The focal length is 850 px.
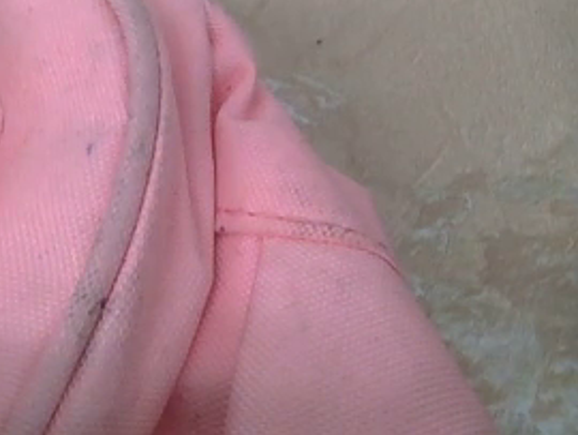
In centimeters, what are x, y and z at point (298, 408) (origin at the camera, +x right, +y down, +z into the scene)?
(0.1, 2.3, 10.8)

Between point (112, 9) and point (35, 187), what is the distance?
0.031 m

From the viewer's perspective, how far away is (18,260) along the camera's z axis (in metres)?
0.111

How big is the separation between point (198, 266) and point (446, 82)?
0.092 metres

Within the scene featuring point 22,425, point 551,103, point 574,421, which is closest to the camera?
point 22,425

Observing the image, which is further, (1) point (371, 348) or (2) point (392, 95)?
(2) point (392, 95)

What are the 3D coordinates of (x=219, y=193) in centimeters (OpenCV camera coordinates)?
(-1.0, -0.4, 12.4)

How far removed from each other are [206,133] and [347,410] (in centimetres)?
4.6

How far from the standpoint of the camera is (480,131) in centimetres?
17.8

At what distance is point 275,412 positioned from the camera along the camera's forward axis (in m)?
0.108

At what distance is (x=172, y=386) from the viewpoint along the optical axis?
113 mm

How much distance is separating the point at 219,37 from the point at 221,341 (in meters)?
0.053

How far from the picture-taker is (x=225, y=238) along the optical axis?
0.398 feet

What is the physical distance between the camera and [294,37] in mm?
199

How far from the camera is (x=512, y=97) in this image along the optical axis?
0.182 metres

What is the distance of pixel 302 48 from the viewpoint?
0.197 metres

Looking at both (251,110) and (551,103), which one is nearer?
(251,110)

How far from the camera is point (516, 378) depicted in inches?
5.98

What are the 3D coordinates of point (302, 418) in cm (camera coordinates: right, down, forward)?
(0.2, 2.4, 10.7)

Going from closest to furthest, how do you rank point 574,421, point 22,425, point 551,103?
1. point 22,425
2. point 574,421
3. point 551,103

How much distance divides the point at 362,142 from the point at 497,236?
0.115ft

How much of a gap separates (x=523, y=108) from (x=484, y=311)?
48mm
